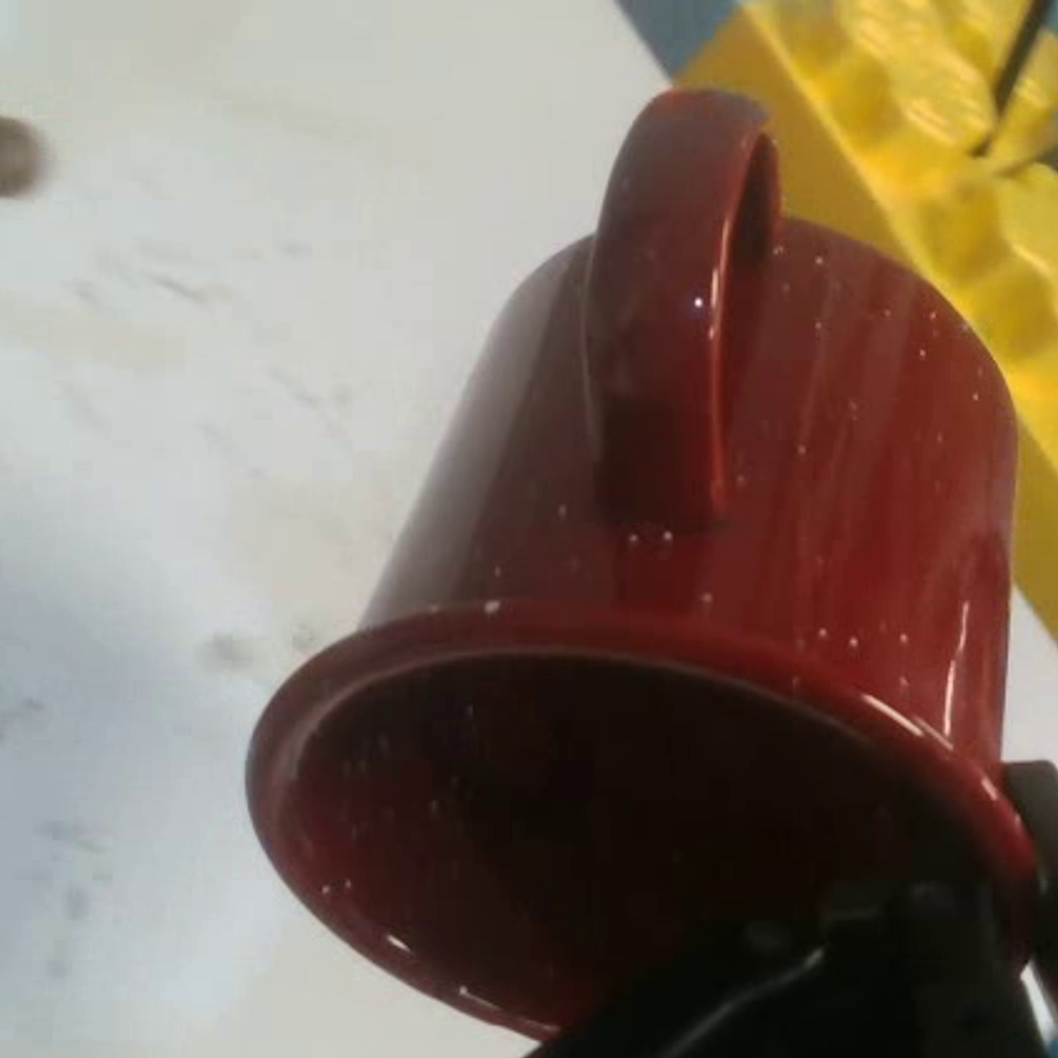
In reality, the looped handle seen at (694, 188) is 1.3 cm wide.
The longest visible dimension of the looped handle seen at (694, 188) is 4.6 cm.
